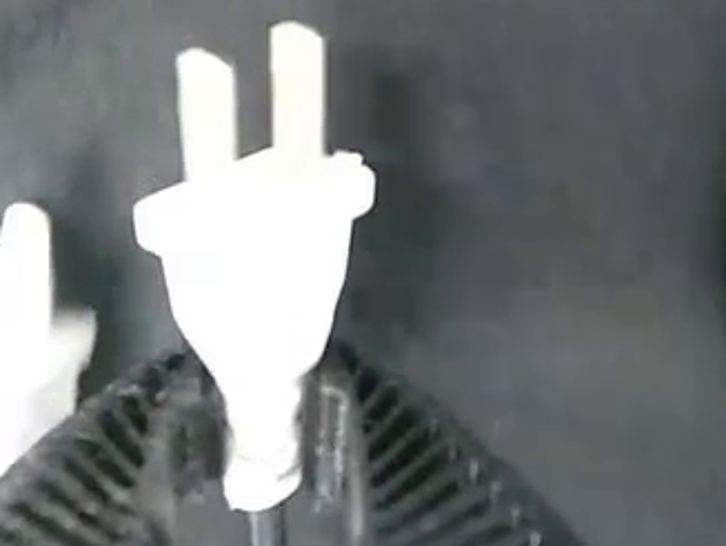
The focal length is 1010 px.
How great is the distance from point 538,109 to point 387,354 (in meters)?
0.038

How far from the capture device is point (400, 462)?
106 millimetres

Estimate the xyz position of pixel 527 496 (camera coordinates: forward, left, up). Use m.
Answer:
(0.101, -0.016, -0.022)

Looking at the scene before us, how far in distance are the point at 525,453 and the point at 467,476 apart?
0.041 metres

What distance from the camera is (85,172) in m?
0.126

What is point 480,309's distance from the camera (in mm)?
134

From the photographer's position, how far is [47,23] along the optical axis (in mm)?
118

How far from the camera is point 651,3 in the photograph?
117mm

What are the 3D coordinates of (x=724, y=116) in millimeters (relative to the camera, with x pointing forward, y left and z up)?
(122, -43, 19)

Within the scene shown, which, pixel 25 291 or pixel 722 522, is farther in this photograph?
pixel 722 522

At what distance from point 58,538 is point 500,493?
4.2 cm

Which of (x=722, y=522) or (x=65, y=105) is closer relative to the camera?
(x=65, y=105)

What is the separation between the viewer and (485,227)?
0.129 metres

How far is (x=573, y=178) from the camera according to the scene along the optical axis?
0.126 meters

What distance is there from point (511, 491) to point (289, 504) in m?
0.053

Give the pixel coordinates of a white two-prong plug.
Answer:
(258, 240)

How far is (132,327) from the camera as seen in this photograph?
0.443 ft
